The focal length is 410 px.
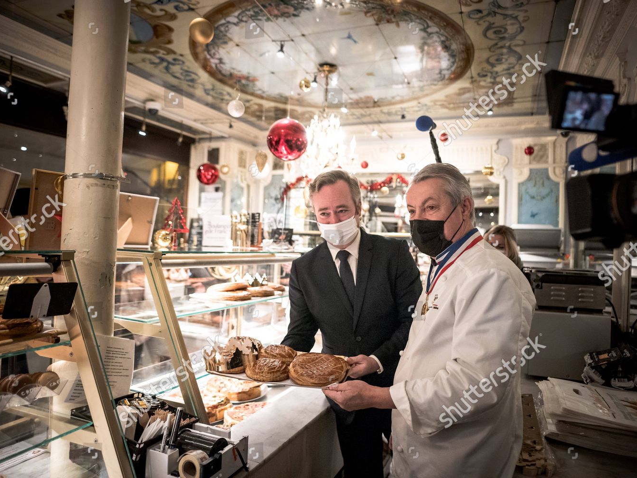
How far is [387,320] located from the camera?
75.9 inches

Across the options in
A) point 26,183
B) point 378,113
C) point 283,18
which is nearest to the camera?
point 283,18

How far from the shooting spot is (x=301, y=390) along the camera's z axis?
2.29 m

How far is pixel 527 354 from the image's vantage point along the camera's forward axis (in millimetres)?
2727

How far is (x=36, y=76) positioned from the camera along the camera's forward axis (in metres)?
6.50

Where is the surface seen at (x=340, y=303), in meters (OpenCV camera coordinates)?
(0.10, 0.30, 1.94)

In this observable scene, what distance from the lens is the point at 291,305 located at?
2.12 m

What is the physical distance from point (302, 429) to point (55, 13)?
19.1ft

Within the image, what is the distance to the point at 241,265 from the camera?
2.40 meters

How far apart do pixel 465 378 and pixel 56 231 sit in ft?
6.15

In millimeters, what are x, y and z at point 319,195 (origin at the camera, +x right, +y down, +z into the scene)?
(7, -208, 1986)

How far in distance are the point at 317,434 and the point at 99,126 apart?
64.7 inches

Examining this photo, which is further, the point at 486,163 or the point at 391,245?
the point at 486,163

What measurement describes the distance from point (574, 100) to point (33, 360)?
603 centimetres

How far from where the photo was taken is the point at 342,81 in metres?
6.72

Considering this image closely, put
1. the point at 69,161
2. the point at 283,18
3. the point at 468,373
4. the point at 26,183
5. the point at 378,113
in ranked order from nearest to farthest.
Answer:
the point at 468,373 → the point at 69,161 → the point at 283,18 → the point at 26,183 → the point at 378,113

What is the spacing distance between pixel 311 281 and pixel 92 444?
106 centimetres

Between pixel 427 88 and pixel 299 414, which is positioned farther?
pixel 427 88

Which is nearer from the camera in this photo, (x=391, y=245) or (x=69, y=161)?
(x=69, y=161)

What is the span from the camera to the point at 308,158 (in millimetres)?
5700

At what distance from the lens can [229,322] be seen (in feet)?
9.40

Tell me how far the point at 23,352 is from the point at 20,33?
6185mm

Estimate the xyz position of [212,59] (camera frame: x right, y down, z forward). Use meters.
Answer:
(-1.58, -2.70, 6.27)
